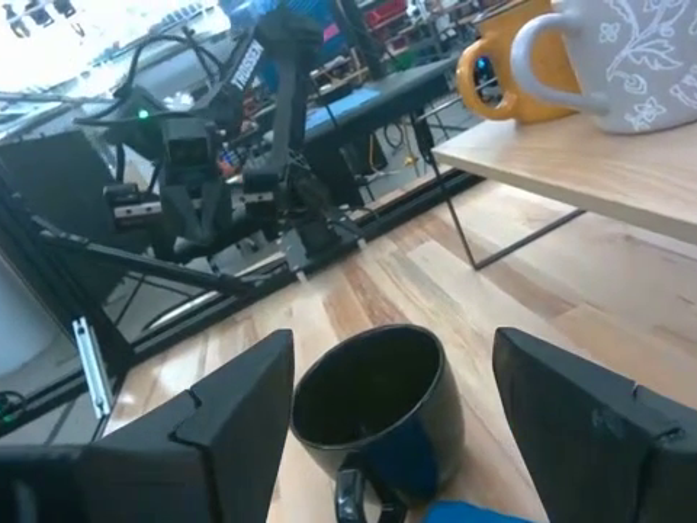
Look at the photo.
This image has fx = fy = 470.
Question: From which side of the photo should a sideways-moving cover start so that the black mug seen at (378, 414) stays visible longer than the light grey mug seen at (664, 53), right or left?
A: left B: right
Answer: B

Question: A point one quarter of the way from the light grey mug seen at (664, 53) toward the black mug seen at (378, 414) lies on which side of the light grey mug seen at (664, 53), left or right?
A: right B: left
Answer: B

